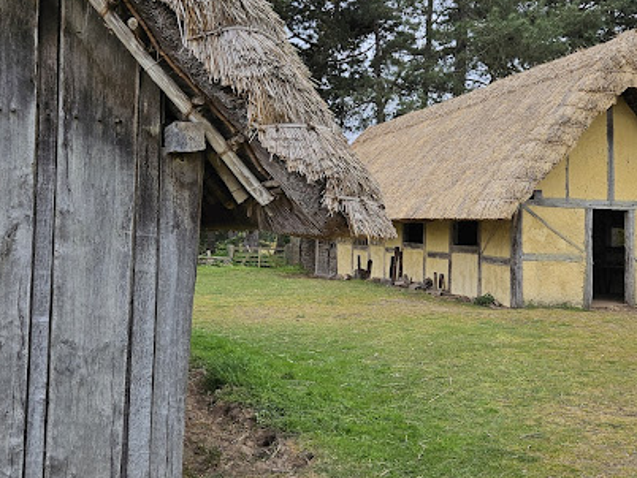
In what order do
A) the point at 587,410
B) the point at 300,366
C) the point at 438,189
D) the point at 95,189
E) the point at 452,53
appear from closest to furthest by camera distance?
the point at 95,189, the point at 587,410, the point at 300,366, the point at 438,189, the point at 452,53

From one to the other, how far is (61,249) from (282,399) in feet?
9.95

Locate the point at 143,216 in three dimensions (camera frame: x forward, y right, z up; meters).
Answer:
(3.46, -0.89, 0.12)

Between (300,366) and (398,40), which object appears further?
(398,40)

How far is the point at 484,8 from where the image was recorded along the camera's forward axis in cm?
2646

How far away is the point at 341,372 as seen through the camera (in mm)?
7137

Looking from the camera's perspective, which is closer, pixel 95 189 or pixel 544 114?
pixel 95 189

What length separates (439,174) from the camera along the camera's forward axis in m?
15.4

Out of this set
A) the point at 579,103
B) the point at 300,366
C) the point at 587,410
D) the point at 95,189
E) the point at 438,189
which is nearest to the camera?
the point at 95,189

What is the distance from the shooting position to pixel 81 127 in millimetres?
3319

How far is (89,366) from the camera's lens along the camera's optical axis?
133 inches

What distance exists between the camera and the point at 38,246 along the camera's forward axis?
10.7ft

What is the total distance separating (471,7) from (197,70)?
25597 mm

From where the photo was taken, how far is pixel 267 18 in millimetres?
3411

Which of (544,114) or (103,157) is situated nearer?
(103,157)

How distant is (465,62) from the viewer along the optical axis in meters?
26.8

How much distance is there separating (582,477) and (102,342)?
3.10 m

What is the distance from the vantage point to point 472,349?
28.6ft

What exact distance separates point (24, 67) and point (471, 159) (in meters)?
12.3

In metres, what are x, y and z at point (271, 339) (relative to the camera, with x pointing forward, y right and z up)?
(9.23, -0.62, -1.34)

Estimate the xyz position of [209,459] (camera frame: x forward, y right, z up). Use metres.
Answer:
(4.56, -0.71, -1.44)

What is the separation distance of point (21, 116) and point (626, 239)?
44.1 ft

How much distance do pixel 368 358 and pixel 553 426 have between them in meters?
2.87
